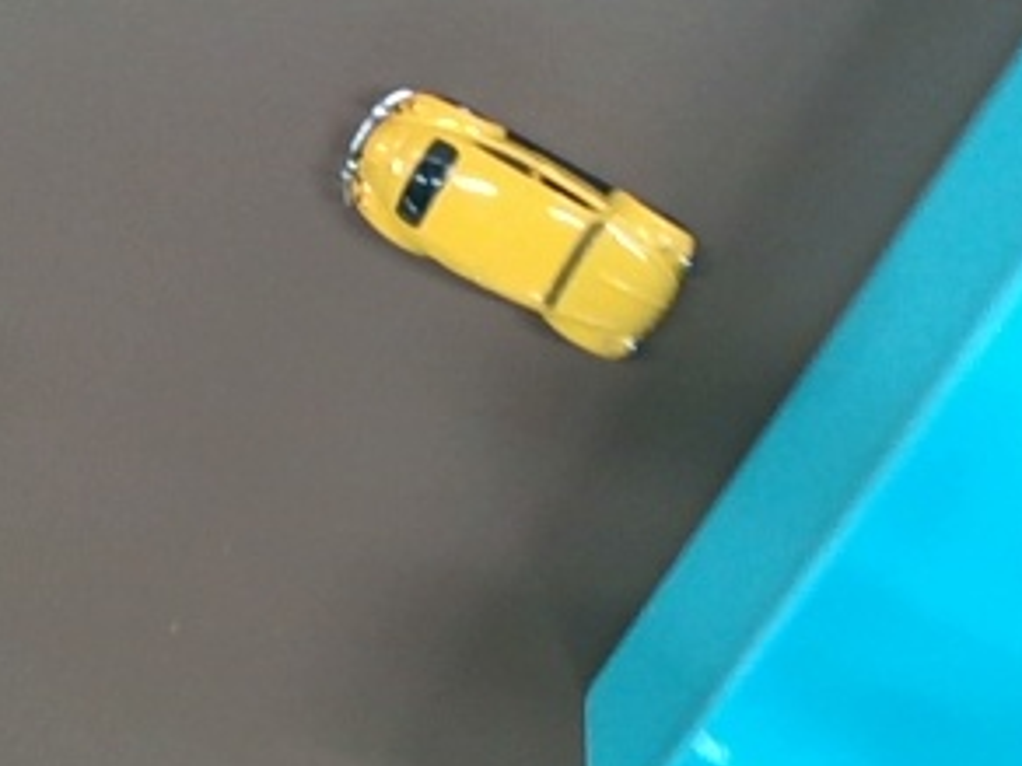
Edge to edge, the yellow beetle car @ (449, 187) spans 0.043 metres.
